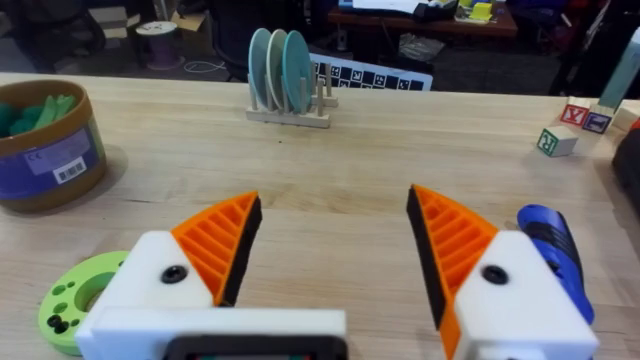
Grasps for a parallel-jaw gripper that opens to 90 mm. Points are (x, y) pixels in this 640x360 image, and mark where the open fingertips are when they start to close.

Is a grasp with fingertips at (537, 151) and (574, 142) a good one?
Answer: Yes

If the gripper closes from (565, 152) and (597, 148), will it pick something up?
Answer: No

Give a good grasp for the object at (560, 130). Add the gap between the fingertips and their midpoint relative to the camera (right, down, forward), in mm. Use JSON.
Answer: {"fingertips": [[528, 147], [580, 144]], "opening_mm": 76, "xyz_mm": [314, -39, 500]}

